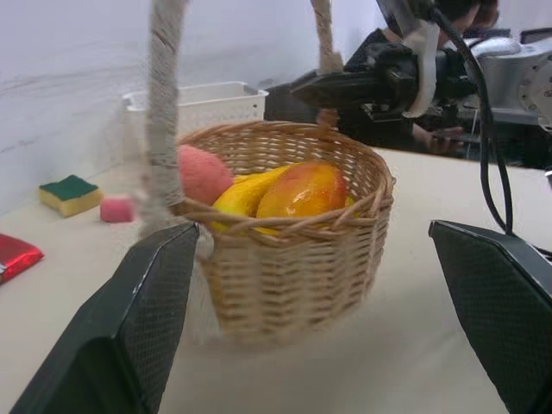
What's the distance between the point at (517, 310) and the point at (322, 71)? Answer in centimetres.
about 25.1 centimetres

In three-dimensional space, how far apart are the point at (533, 278) and the point at (233, 270)? Answer in centimetres.
about 15.9 centimetres

How far does the camera sit from the point at (533, 278)? Answer in centimetres.
about 6.4 centimetres

Let me know the depth of the point at (517, 310). Answer in centimetres.
about 6.6 centimetres

